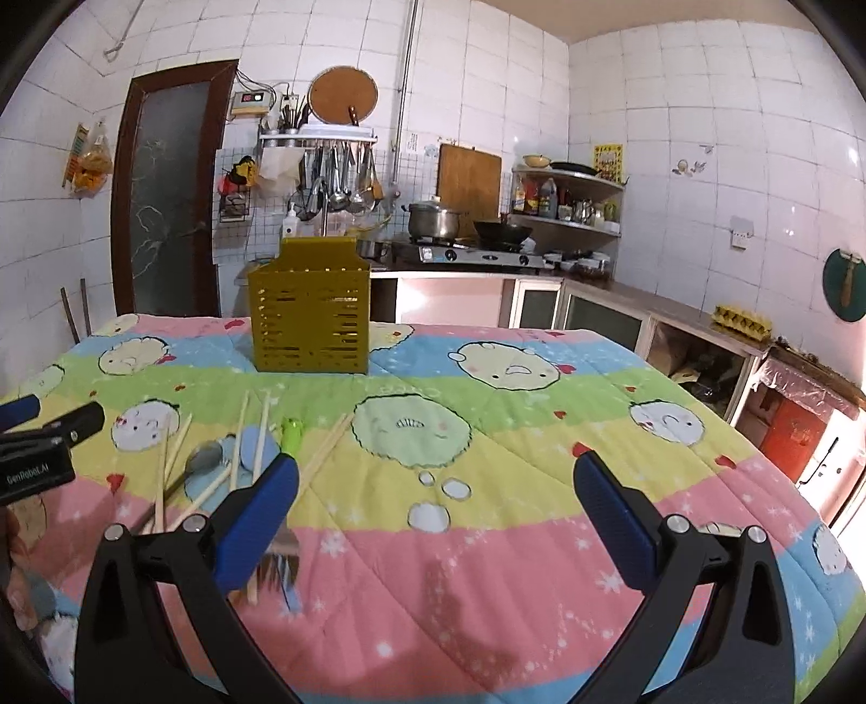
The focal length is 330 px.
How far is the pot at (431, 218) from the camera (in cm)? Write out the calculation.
Physical span ≈ 22.6 cm
Edge pixels: (409, 216), (458, 219)
Span in pixels = sqrt((458 - 409)^2 + (219 - 216)^2) = 49 px
Depth = focal length * physical span / span in pixels = 330 * 22.6 / 49 = 152.2 cm
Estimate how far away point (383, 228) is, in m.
1.668
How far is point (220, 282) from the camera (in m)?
1.421
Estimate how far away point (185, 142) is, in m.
1.045
